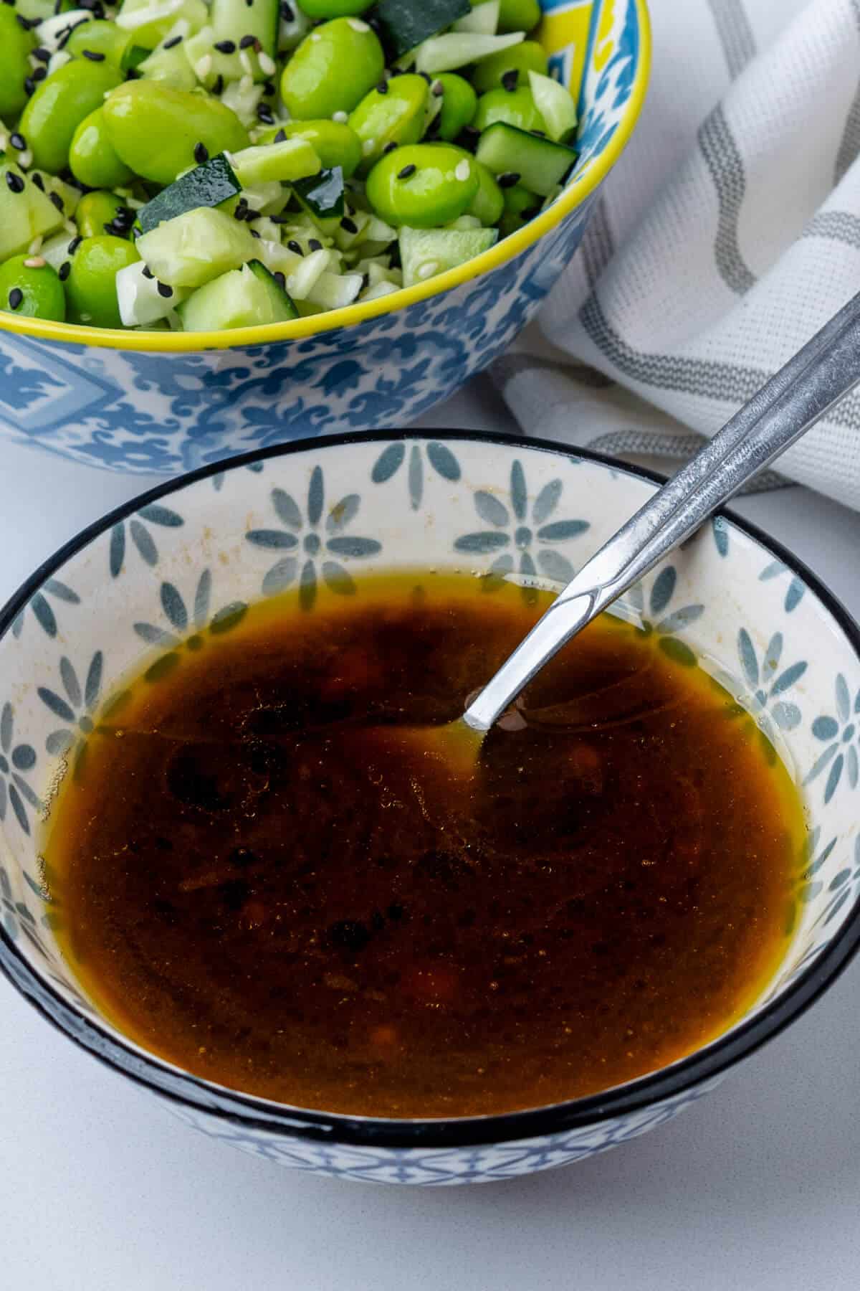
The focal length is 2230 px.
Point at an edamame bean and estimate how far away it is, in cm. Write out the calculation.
Pixel: (168, 128)
Opposite edges: (104, 122), (246, 135)
Size in the image = √((246 - 104)² + (135 - 122)²) = 143 px
Physical size ≈ 1.7 cm
Distance from the camera = focal length × physical size / size in the image = 2230 × 1.7 / 143 = 26.5 cm
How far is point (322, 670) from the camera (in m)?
0.251
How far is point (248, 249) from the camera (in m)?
0.260
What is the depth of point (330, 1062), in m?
0.215
